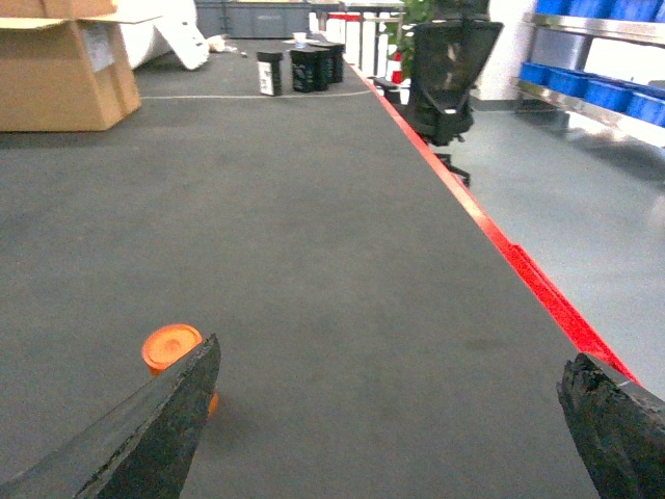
[request] Depth reading at point <437, 335>? Reply in plain English.
[reply] 46.1 centimeters or so.
[request] How far is point <180, 168> from where the picture was taken? Reply in plain English.
[reply] Approximately 85.4 centimeters.
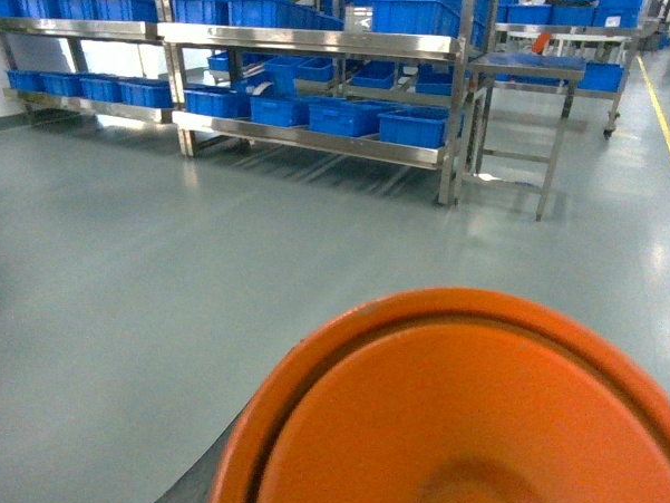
[request] Depth reading at point <497, 470>? Reply in plain English.
[reply] 14.0 centimeters or so.
[request] How far is point <495, 497> from where the picture was taken? Reply in plain English.
[reply] Approximately 13.8 centimeters.
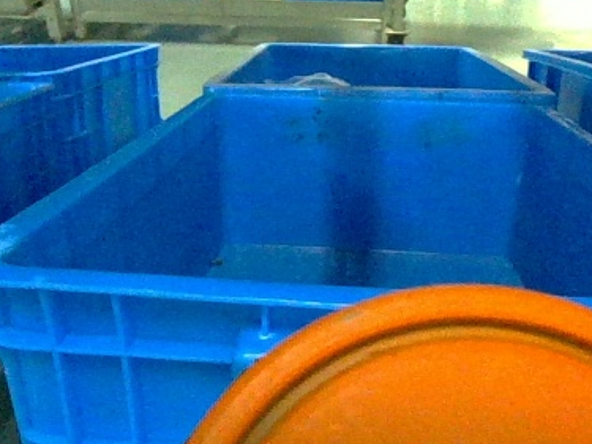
[request] Depth reading at the deep ribbed blue bin at <273, 308>? Reply in plain English.
[reply] 21.7 centimeters or so.
[request] How far is point <378, 225> from where the picture was taken? Reply in plain English.
[reply] Approximately 64.2 centimeters.
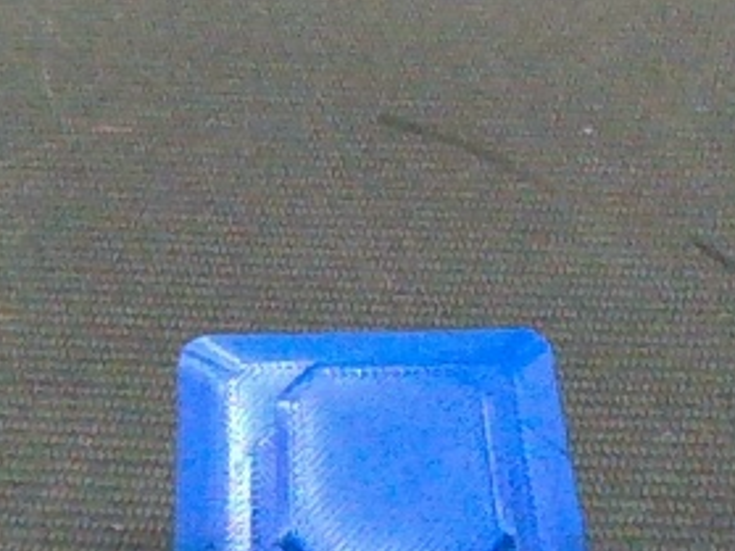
[request] Depth reading at point <320, 172>? Reply in plain English.
[reply] 23.3 centimeters or so.
[request] How far is point <30, 507> from where the picture was taken? Reply in plain English.
[reply] Approximately 19.0 centimeters.
